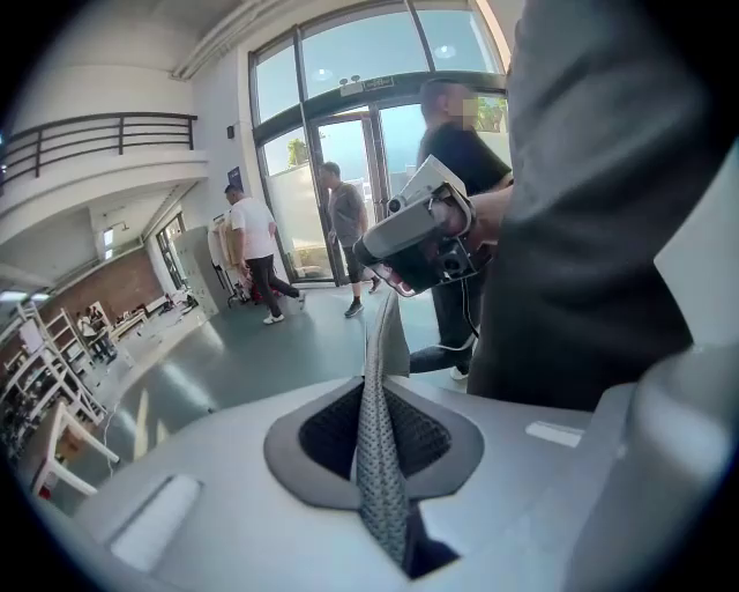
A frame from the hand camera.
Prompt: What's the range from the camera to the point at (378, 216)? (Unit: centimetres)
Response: 210.6

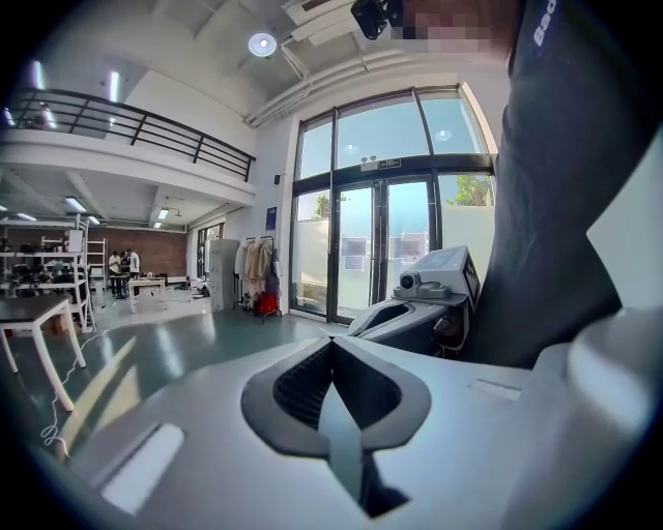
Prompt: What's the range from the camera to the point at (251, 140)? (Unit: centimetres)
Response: 309.5

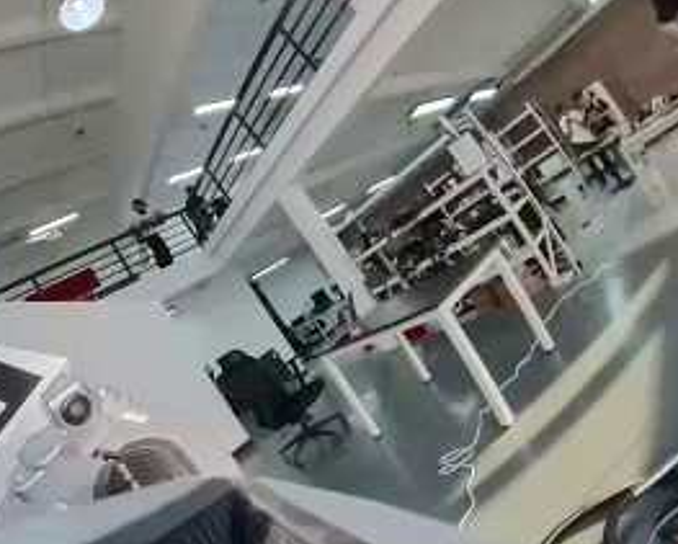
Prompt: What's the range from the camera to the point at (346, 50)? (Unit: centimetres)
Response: 316.8

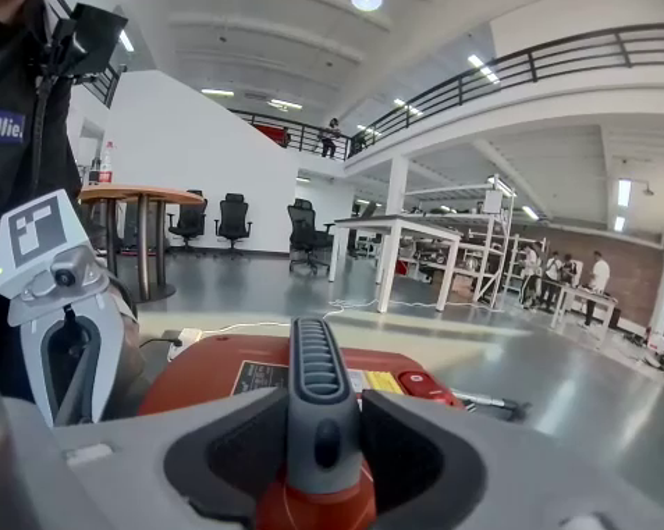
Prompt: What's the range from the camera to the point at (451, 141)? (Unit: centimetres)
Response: 276.5

